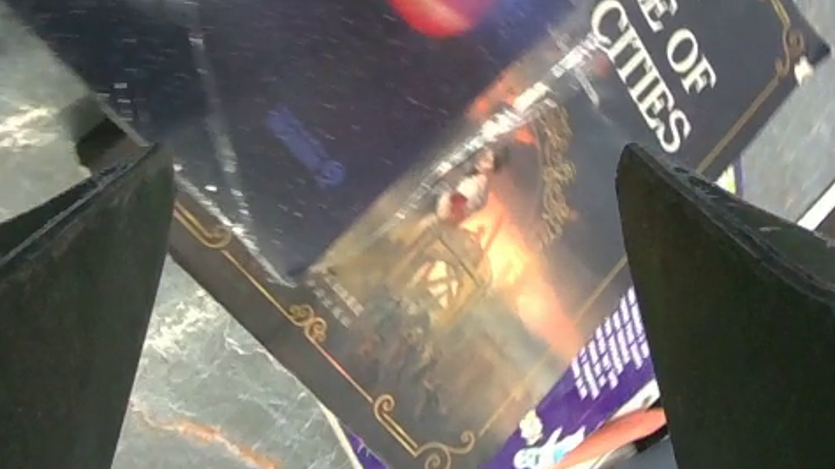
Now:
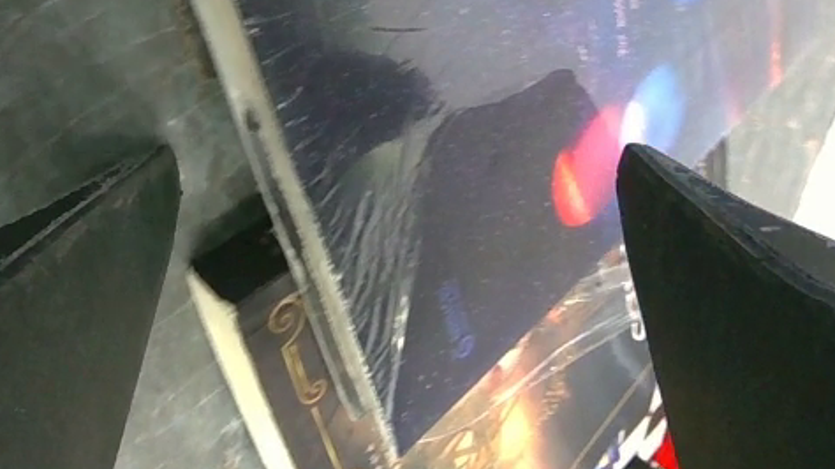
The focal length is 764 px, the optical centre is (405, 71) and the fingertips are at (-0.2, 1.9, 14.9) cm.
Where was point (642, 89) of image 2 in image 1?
out of view
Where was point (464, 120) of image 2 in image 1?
out of view
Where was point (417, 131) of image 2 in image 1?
out of view
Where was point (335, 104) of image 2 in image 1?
out of view
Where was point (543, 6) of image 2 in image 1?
out of view
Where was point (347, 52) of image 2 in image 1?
out of view
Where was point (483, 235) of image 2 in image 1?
[306, 61]
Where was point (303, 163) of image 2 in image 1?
[38, 25]
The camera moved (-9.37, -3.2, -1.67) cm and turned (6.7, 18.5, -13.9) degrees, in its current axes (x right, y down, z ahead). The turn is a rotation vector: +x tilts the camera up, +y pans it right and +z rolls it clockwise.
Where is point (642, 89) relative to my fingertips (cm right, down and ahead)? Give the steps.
Same point in image 1: out of view, so can't triangulate
Depth by eye ≈ 20.3 cm
Right of the camera = (x − centre x) × depth ÷ focal length = (642 − 405) × 20.3 ÷ 764 = 6.3 cm
Down from the camera = (y − centre y) × depth ÷ focal length = (89 − 71) × 20.3 ÷ 764 = 0.5 cm
Offset = (right, down, depth) − fingertips = (6.3, 0.5, 20.3) − (-0.2, 1.9, 14.9) = (6.5, -1.4, 5.4) cm
Between the fingers? no
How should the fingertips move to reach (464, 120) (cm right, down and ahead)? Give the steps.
Same point in image 1: out of view, so can't triangulate
Depth by eye ≈ 15.9 cm
Right of the camera = (x − centre x) × depth ÷ focal length = (464 − 405) × 15.9 ÷ 764 = 1.2 cm
Down from the camera = (y − centre y) × depth ÷ focal length = (120 − 71) × 15.9 ÷ 764 = 1.0 cm
Offset = (right, down, depth) − fingertips = (1.2, 1.0, 15.9) − (-0.2, 1.9, 14.9) = (1.4, -0.9, 1.0) cm
Between the fingers? maybe
